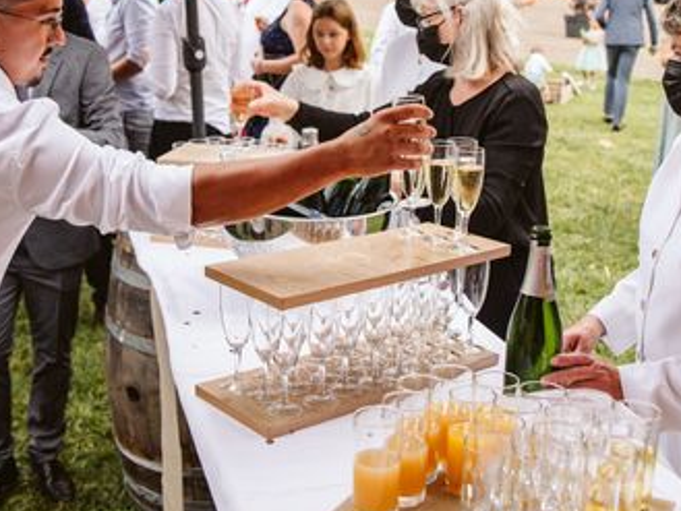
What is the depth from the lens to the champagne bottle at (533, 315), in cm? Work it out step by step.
Edges: (543, 225), (529, 386)
True size parallel to the image plane ~ 37.5 cm
Size in pixels = sqrt((543 - 529)**2 + (386 - 225)**2) = 162 px
Focal length ~ 930 px
Depth = focal length * true size / size in pixels = 930 * 37.5 / 162 = 215.3 cm
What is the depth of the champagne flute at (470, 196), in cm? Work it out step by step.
Edges: (471, 142), (463, 238)
True size parallel to the image plane ~ 24.7 cm
Size in pixels = sqrt((471 - 463)**2 + (238 - 142)**2) = 96 px
Depth = focal length * true size / size in pixels = 930 * 24.7 / 96 = 239.3 cm
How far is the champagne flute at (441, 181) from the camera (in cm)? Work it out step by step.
Edges: (447, 139), (435, 224)
True size parallel to the image plane ~ 21.9 cm
Size in pixels = sqrt((447 - 435)**2 + (224 - 139)**2) = 86 px
Depth = focal length * true size / size in pixels = 930 * 21.9 / 86 = 236.8 cm
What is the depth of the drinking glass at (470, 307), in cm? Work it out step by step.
Edges: (472, 264), (465, 343)
True size parallel to the image plane ~ 20.2 cm
Size in pixels = sqrt((472 - 465)**2 + (343 - 264)**2) = 79 px
Depth = focal length * true size / size in pixels = 930 * 20.2 / 79 = 237.8 cm
